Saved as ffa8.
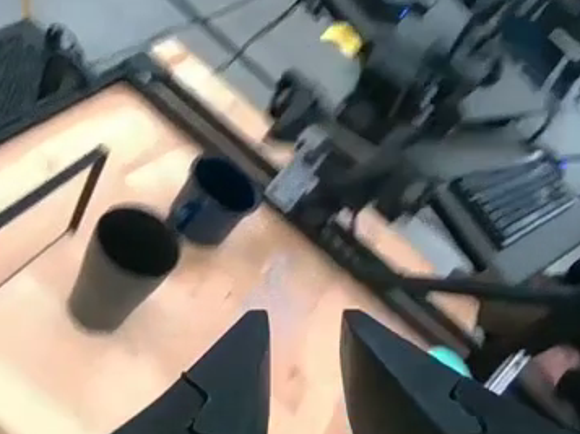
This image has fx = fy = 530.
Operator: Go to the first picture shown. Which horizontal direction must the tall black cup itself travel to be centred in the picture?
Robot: Right
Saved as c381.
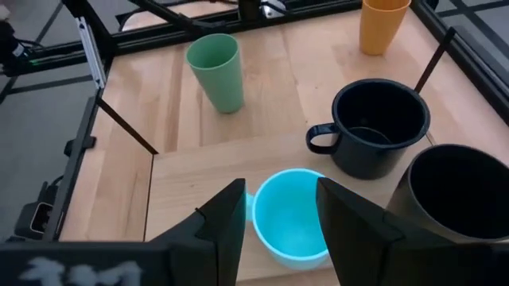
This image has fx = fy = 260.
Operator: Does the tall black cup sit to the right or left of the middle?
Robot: Right
